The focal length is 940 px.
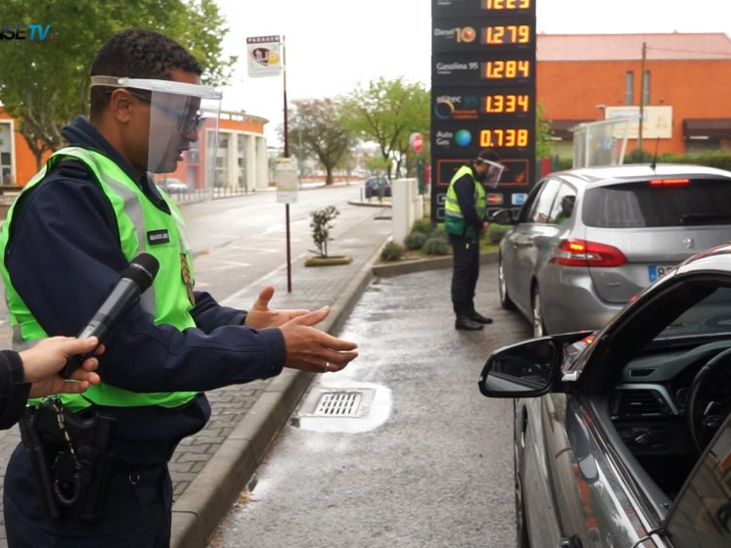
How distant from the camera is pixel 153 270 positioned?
202 centimetres

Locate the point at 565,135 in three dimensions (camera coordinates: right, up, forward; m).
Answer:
(14.15, 9.81, 66.68)

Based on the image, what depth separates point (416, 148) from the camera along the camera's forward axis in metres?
31.3

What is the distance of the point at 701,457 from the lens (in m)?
1.87

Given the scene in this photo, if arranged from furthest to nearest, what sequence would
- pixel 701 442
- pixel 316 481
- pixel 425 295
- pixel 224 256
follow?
pixel 224 256 → pixel 425 295 → pixel 316 481 → pixel 701 442

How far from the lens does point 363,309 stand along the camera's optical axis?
11767 mm

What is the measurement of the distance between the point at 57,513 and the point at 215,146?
127cm

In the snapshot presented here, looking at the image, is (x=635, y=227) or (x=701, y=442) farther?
(x=635, y=227)

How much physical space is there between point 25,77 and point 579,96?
41231 millimetres

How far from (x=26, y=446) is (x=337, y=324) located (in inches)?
308

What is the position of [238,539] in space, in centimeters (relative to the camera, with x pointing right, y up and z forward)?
(-60, -126, 449)

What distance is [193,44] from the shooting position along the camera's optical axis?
40827 mm

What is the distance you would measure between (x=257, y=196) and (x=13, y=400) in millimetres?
62287

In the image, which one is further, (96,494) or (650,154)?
(650,154)

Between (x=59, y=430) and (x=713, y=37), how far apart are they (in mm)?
76276

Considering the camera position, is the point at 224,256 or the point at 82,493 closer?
the point at 82,493

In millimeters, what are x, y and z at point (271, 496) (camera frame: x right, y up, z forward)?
(-506, -1200, 5094)

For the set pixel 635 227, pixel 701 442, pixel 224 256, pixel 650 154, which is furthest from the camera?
pixel 650 154

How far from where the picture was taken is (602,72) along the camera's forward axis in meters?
66.6

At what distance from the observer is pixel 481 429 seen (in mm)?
6267

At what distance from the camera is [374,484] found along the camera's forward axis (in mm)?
5242

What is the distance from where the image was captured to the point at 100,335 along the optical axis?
1881 millimetres

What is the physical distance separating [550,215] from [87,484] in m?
6.49
